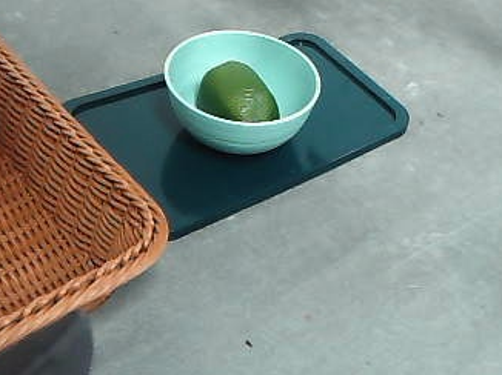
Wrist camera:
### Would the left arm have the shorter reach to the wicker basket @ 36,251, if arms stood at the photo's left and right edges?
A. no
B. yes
B.

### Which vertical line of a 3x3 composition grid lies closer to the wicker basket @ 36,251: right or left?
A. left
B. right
A.

